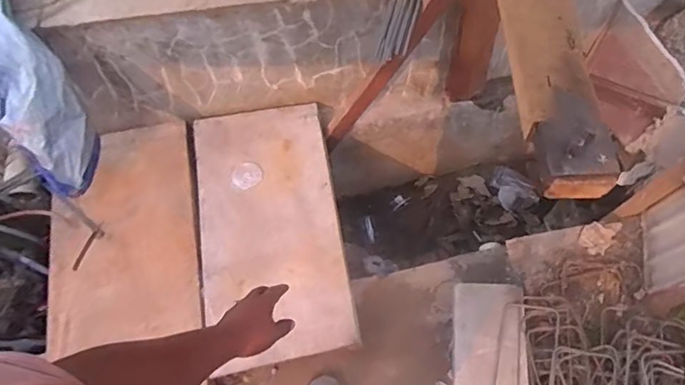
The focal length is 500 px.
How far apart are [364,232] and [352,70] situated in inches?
31.54

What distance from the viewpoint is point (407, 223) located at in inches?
86.24

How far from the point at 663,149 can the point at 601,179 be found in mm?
904

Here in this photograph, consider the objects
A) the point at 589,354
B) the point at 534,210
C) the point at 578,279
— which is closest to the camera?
the point at 589,354

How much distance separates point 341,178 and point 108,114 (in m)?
0.793

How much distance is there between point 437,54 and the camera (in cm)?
164.8

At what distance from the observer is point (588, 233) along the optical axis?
1.458 meters

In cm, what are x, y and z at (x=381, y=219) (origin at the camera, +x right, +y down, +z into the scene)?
(18.6, 12.1, 221.2)

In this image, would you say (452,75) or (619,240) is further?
(452,75)

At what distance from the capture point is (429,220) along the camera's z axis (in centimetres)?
216.2

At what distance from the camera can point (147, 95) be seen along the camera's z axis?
5.371ft

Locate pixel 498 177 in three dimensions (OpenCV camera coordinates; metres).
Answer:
(0.694, -0.068, 2.118)

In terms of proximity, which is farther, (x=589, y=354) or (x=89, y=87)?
(x=89, y=87)

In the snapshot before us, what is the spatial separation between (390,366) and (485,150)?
981 millimetres

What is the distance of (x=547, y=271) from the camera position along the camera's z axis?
1.420 m

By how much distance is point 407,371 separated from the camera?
141.6cm

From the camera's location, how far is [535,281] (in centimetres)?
143.1

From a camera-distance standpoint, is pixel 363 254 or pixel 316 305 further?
pixel 363 254

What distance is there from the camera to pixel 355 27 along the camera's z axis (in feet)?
4.896

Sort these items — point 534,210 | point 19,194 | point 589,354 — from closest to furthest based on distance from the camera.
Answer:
point 589,354, point 19,194, point 534,210

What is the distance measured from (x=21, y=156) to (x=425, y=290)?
1274 millimetres

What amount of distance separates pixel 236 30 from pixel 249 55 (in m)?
0.090

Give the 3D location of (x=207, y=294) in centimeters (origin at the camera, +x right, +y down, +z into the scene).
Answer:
(-36.7, 29.1, 148.2)
